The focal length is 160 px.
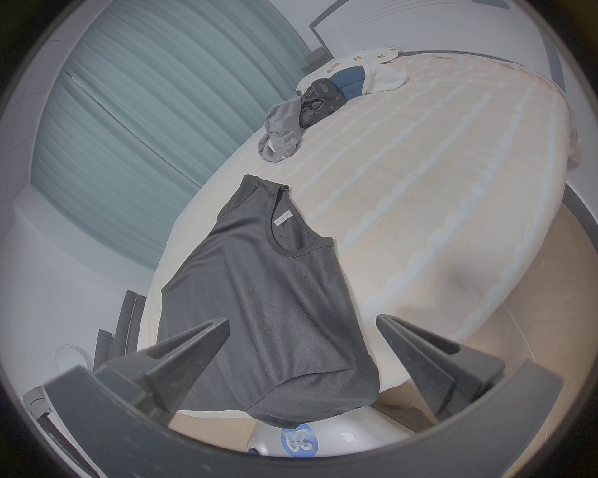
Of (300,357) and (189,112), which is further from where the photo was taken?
(189,112)

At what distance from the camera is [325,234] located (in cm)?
21.5

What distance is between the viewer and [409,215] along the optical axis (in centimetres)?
15.5

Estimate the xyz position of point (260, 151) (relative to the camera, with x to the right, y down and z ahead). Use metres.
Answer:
(-0.139, -0.318, 0.530)

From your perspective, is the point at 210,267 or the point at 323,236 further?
the point at 210,267

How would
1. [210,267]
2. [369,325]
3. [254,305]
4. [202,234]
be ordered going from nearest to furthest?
1. [369,325]
2. [254,305]
3. [210,267]
4. [202,234]

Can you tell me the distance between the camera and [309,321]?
0.159 meters

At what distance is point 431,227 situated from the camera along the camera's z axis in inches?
5.29

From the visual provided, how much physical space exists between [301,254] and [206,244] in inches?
13.95

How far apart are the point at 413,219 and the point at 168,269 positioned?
0.940m

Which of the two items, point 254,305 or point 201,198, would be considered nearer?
point 254,305

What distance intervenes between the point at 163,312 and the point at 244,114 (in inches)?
62.34

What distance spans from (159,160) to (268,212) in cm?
171.9

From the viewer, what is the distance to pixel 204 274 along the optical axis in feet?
1.175

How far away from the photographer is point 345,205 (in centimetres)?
21.8

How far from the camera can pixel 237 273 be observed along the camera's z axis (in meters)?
0.280

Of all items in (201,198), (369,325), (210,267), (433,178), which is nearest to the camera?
(369,325)

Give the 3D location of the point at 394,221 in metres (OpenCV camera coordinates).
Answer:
(0.106, -0.020, 0.163)

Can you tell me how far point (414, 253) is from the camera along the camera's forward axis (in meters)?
0.136

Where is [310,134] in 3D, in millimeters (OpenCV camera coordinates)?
(32, -303, 418)

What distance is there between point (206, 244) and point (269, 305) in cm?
33.9

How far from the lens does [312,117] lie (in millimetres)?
435

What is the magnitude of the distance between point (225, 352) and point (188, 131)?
172.4 cm
